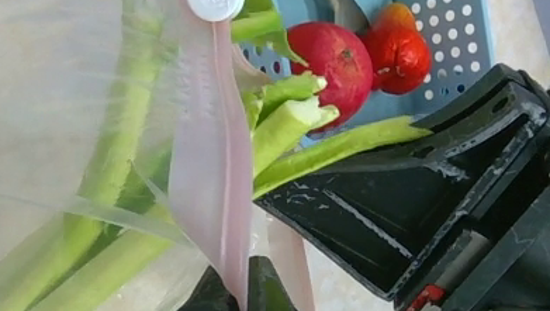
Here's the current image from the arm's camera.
**Question:** camera distance: the spot at pixel x=242, y=169 less than the spot at pixel x=481, y=301? (yes/no)
**Answer:** Yes.

**Question:** which one closer to camera, the spot at pixel x=395, y=193 or the spot at pixel x=4, y=104?
**Answer:** The spot at pixel x=395, y=193.

**Question:** depth of the spot at pixel x=35, y=40
I need it in inches.
**Answer:** 14.3 inches.

**Question:** How far does the spot at pixel x=431, y=135 lie from the point of view of this shot, in inches?
**Answer:** 10.3 inches.

**Question:** Give me the depth of the spot at pixel x=450, y=163. I need it in inches.
**Answer:** 9.5 inches.

**Question:** What is the distance between the spot at pixel x=450, y=163 and the spot at pixel x=4, y=104, measured point to point, in inches?
**Answer:** 9.9 inches.

